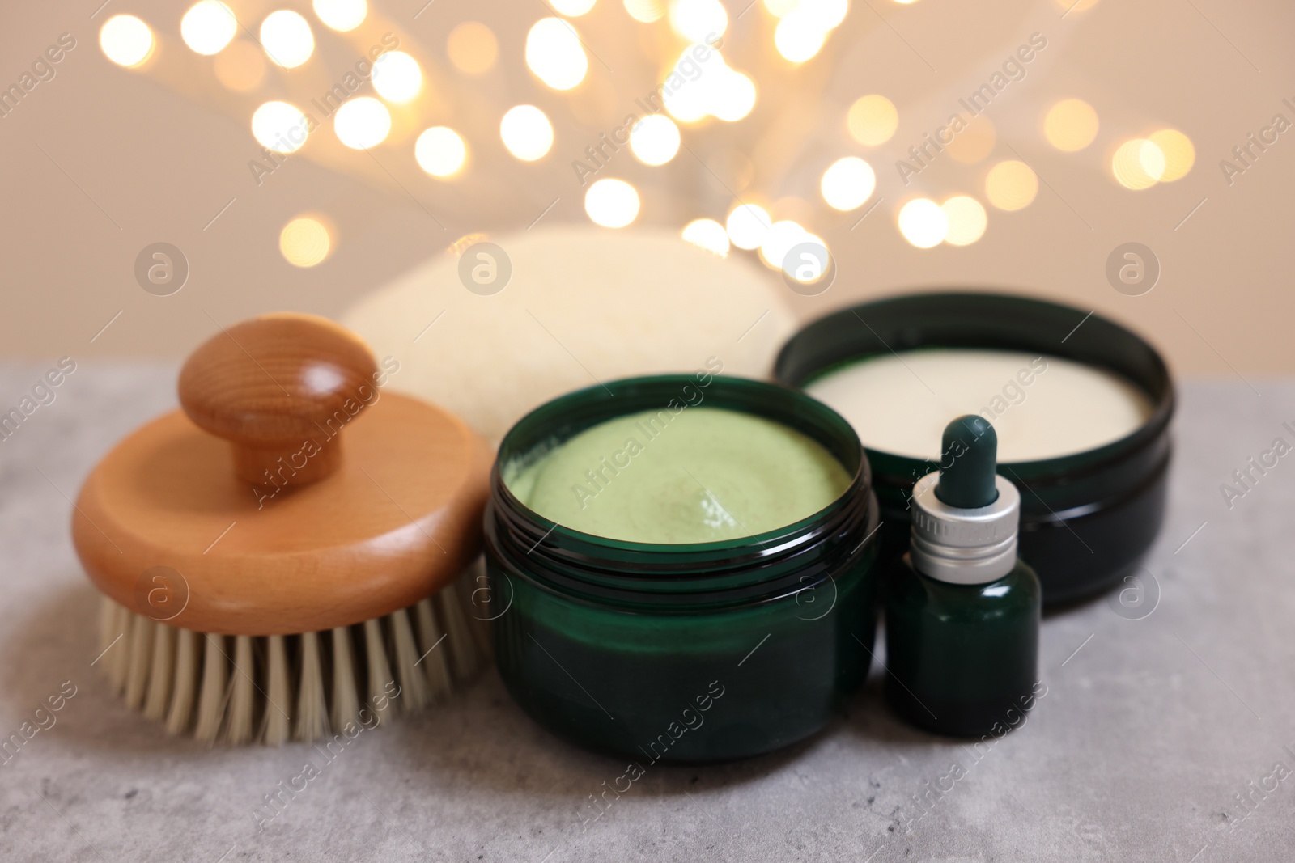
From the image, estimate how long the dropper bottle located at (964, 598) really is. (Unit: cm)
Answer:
Around 6.2cm, longest side.
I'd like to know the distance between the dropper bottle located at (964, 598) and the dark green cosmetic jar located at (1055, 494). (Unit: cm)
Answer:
About 4.0cm, straight-line.
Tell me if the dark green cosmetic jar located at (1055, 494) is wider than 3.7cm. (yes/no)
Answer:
yes
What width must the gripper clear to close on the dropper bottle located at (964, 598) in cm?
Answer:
Just about 2.9cm.
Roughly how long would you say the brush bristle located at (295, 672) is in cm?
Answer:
close to 7.7cm
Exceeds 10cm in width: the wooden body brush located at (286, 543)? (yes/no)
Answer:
no
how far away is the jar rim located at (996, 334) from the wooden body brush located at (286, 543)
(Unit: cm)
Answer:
Just about 18.5cm.
